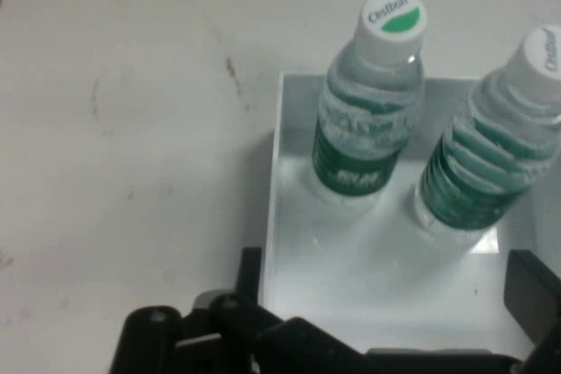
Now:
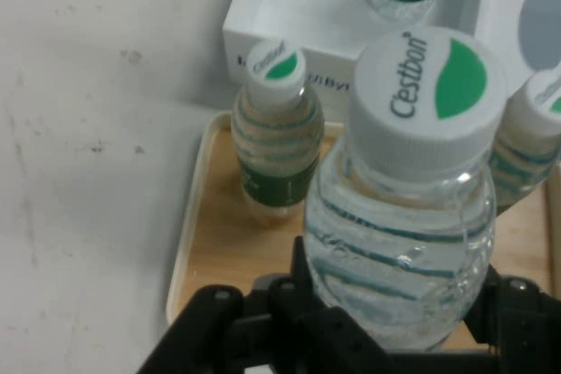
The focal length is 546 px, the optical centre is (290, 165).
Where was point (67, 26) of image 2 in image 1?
[29, 342]
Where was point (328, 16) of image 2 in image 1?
[370, 251]
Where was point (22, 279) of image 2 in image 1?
out of view
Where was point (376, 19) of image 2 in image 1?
[432, 242]
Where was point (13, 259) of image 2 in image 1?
out of view
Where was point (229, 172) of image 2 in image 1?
out of view
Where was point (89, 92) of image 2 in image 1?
out of view
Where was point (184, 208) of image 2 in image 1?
out of view
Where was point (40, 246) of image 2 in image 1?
out of view
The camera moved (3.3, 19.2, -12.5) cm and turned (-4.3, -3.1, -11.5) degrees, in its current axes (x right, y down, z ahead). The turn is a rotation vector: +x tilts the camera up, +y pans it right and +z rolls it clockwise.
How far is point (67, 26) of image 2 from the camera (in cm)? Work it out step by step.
Same point in image 1: (29, 342)
Lens distortion: small
Without the rotation = (29, 342) rotated by (4.3, 3.1, 11.5) degrees = (44, 244)
Parallax in y = 244 - 26 = 218 px
Pixels from centre = 244 - 165 = 79 px
Depth = (focal length · move down - pixels from centre · move ahead) / parallax = (546 · 19.2 - 79 · (-12.5)) / 218 = (10483.2 - (-987.5)) / 218 = 11470.7 / 218 = 52.6 cm
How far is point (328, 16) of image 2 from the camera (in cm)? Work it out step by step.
Same point in image 1: (370, 251)
Lens distortion: small
Without the rotation = (370, 251) rotated by (4.3, 3.1, 11.5) degrees = (385, 227)
Parallax in y = 227 - 16 = 211 px
Pixels from centre = 227 - 165 = 62 px
Depth = (focal length · move down - pixels from centre · move ahead) / parallax = (546 · 19.2 - 62 · (-12.5)) / 211 = (10483.2 - (-775)) / 211 = 11258.2 / 211 = 53.4 cm
